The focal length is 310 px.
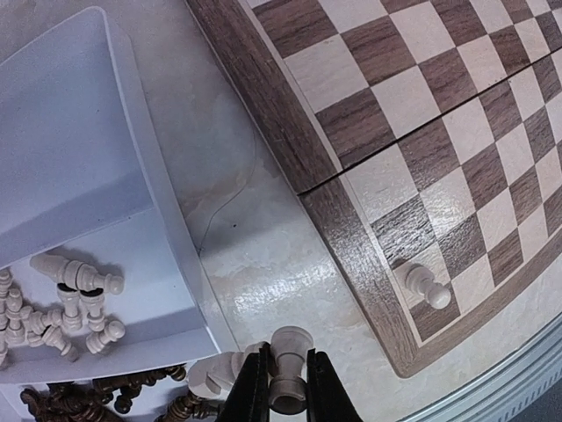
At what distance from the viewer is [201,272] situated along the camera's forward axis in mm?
166

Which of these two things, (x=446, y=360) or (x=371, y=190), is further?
(x=446, y=360)

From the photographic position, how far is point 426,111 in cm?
13.9

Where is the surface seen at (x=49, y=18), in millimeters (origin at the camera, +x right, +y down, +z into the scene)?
(-147, -122, 130)

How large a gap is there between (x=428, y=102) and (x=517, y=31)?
98mm

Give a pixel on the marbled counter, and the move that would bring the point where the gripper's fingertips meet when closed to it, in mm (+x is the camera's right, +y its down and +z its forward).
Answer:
(255,255), offset (-16, -26, 78)

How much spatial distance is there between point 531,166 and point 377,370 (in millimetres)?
177

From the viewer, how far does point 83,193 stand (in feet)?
0.50

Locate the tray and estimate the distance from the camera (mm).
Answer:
(162, 220), 126 mm

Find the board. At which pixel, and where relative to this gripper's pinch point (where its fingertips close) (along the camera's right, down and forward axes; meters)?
(263,98), offset (-0.009, -0.101, 0.037)

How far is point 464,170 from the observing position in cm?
14.8

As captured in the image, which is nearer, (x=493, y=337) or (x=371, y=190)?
(x=371, y=190)

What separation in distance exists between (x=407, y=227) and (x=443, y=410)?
20.8cm

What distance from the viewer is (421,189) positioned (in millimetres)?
147

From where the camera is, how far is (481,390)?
0.22 metres

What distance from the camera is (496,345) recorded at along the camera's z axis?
0.21 metres

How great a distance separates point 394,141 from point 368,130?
0.049 feet

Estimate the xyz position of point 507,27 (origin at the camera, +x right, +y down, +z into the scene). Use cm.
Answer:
(14.2, -11.5, 13.4)

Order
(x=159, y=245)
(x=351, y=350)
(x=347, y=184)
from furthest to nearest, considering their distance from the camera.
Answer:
(x=351, y=350) → (x=159, y=245) → (x=347, y=184)

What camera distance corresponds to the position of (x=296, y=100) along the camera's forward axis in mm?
133
